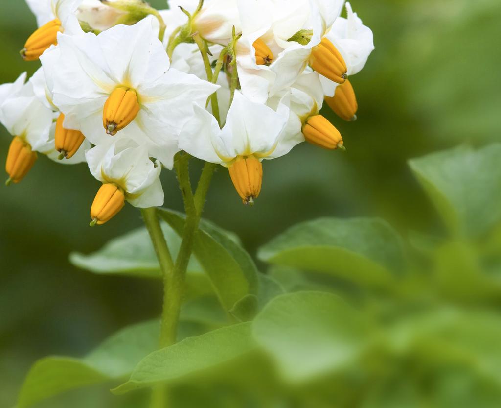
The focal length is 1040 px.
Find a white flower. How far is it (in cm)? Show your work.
Position in the image: (130, 74)
Endpoints: (47, 53), (192, 116)
Apparent size = sqrt((192 - 47)**2 + (116 - 53)**2) = 158 px
Actual size ~ 2.7 cm
Distance from the camera = focal length * actual size / apparent size = 1040 * 2.7 / 158 = 17.8 cm
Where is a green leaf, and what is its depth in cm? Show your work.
Position in the image: (339, 249)
Endpoints: (261, 247), (401, 252)
Apparent size = sqrt((401 - 261)**2 + (252 - 247)**2) = 140 px
Actual size ~ 2.9 cm
Distance from the camera = focal length * actual size / apparent size = 1040 * 2.9 / 140 = 21.5 cm
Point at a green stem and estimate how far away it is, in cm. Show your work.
Position in the image: (167, 276)
Endpoints: (153, 207), (172, 343)
Apparent size = sqrt((172 - 153)**2 + (343 - 207)**2) = 137 px
Actual size ~ 2.5 cm
Distance from the camera = focal length * actual size / apparent size = 1040 * 2.5 / 137 = 19.0 cm
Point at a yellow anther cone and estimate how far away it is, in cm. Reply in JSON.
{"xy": [247, 178], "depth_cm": 18.1}
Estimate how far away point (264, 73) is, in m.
0.181
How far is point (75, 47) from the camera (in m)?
0.178
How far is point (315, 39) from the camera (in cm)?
18.0
